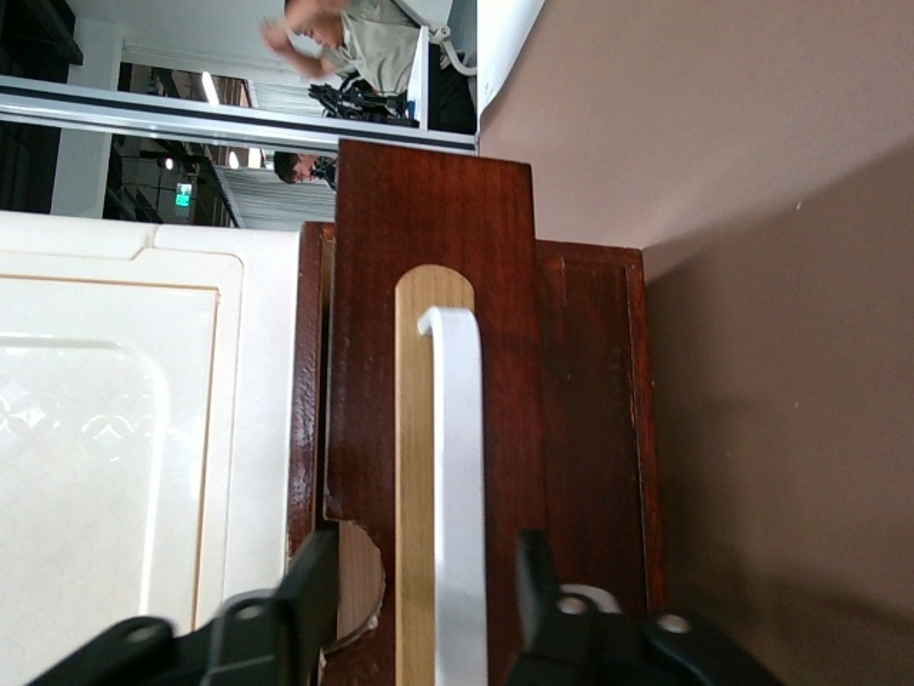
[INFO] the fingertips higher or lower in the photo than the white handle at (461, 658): higher
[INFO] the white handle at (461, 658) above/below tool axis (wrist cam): 26 millimeters down
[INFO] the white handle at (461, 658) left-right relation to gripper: right
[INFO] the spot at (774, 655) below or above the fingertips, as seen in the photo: below
